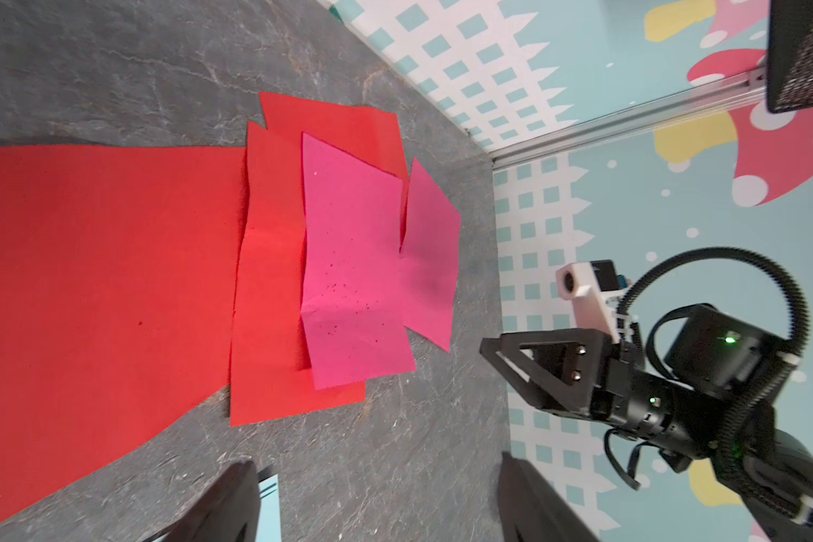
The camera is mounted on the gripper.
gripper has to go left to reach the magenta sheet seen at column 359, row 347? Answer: yes
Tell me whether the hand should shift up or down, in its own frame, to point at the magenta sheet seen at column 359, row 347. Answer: down
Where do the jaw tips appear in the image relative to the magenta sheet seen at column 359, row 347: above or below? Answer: below
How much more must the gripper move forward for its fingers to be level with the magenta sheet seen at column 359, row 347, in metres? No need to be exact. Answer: approximately 0.21 m
